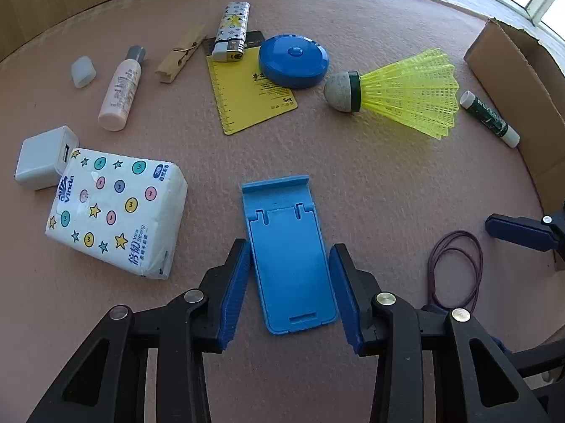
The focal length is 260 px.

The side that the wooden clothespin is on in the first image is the left.
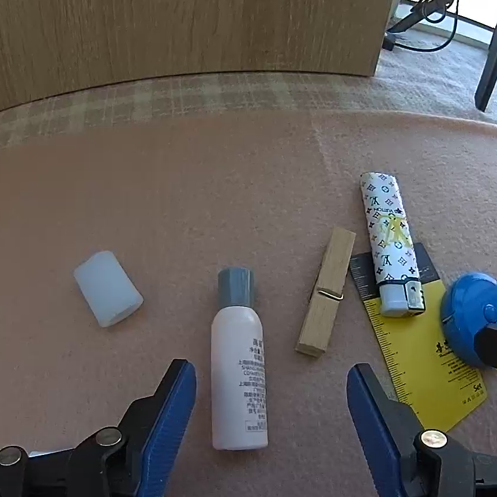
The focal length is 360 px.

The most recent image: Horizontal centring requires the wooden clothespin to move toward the left.
